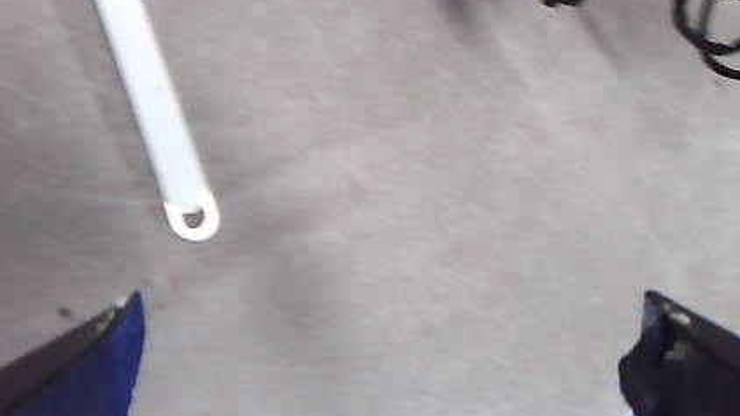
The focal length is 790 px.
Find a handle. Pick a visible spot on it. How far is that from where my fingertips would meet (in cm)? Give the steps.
Where the fingertips would meet: at (391, 321), depth ≈ 13.3 cm
Handle: at (177, 169), depth ≈ 34.7 cm
Ahead = object depth - fingertip depth = 34.7 - 13.3 = 21.4 cm
Right of the fingertips ≈ -9.3 cm
Down from the fingertips ≈ -2.3 cm
Distance = √(ahead² + right² + down²) = √(21.4² + (-9.3)² + (-2.3)²) = 23.4 cm
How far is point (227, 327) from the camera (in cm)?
33.5
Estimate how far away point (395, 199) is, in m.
0.39
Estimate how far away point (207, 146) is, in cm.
36.7
